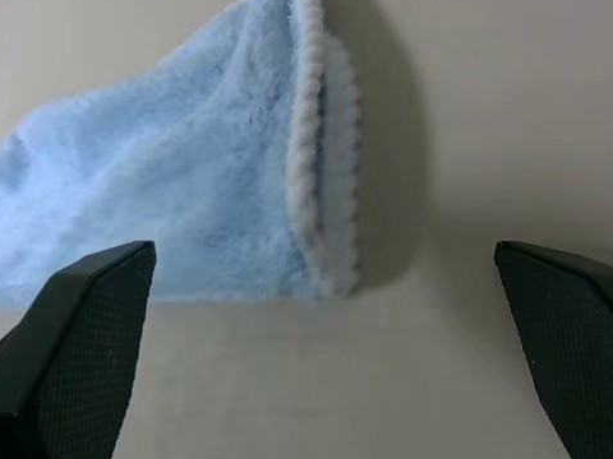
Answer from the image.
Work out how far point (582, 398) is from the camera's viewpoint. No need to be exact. 8 cm
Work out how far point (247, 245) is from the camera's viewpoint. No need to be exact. 13 cm
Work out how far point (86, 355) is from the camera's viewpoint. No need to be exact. 7 cm
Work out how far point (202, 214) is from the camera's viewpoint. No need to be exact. 14 cm
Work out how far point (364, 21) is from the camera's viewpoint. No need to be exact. 14 cm
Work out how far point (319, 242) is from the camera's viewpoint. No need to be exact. 12 cm
